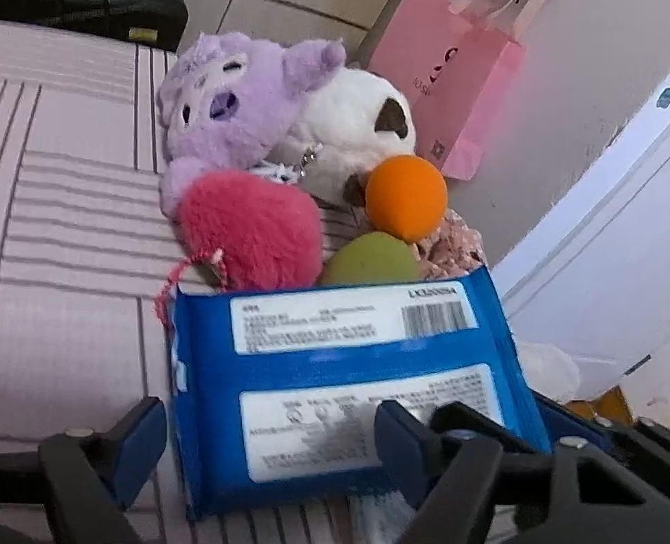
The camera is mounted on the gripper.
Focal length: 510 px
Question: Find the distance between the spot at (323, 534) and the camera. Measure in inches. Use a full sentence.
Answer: From the viewpoint of this photo, the spot at (323, 534) is 6.3 in away.

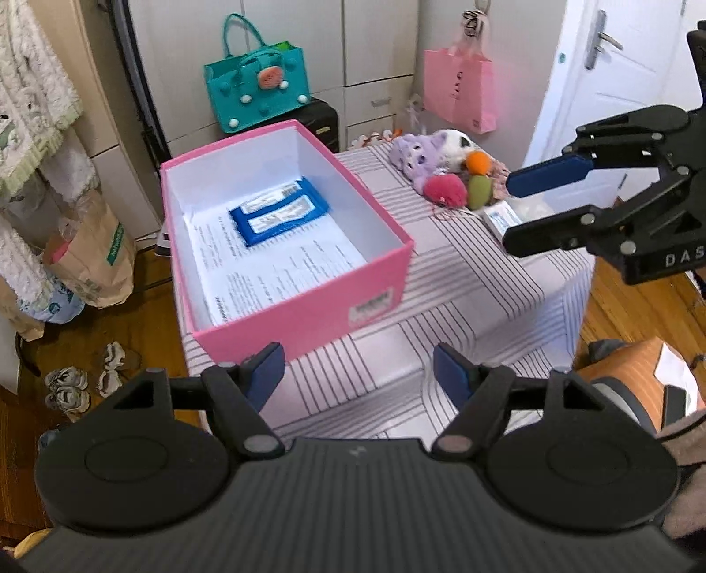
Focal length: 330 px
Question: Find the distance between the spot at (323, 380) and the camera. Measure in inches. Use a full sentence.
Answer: From the viewpoint of this photo, the spot at (323, 380) is 12.5 in away.

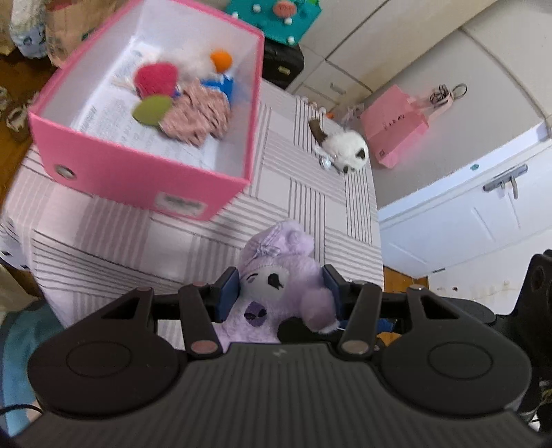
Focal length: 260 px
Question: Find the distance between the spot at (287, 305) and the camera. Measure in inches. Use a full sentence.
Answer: From the viewpoint of this photo, the spot at (287, 305) is 5.4 in away.

